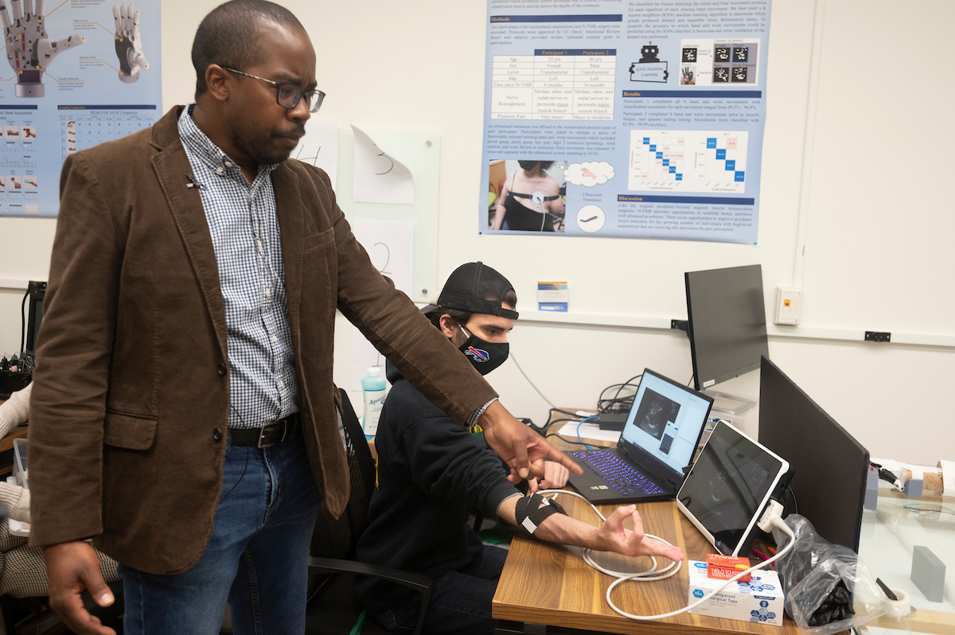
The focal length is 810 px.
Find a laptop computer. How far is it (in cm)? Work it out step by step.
Position in the image: (645, 445)
Endpoints: (594, 502), (697, 391)
Size in pixels = sqrt((697 - 594)**2 + (502 - 391)**2) = 151 px
True size ~ 35.2 cm
Depth = focal length * true size / size in pixels = 810 * 35.2 / 151 = 188.8 cm
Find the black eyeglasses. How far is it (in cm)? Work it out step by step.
Position in the image: (290, 92)
Endpoints: (223, 67), (321, 105)
Size in pixels = sqrt((321 - 223)**2 + (105 - 67)**2) = 105 px
True size ~ 15.0 cm
Depth = focal length * true size / size in pixels = 810 * 15.0 / 105 = 115.7 cm
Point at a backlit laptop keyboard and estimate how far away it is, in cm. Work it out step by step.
Position in the image: (617, 473)
Endpoints: (572, 452), (662, 492)
Size in pixels = sqrt((662 - 572)**2 + (492 - 452)**2) = 98 px
True size ~ 23.1 cm
Depth = focal length * true size / size in pixels = 810 * 23.1 / 98 = 190.9 cm
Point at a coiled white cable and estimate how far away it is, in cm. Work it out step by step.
Position in the image: (672, 566)
Endpoints: (583, 559), (788, 551)
Size in pixels = sqrt((788 - 583)**2 + (559 - 551)**2) = 205 px
True size ~ 35.4 cm
Depth = focal length * true size / size in pixels = 810 * 35.4 / 205 = 139.9 cm
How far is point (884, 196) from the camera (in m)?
2.368
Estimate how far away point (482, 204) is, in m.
2.582
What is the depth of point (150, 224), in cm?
110.5
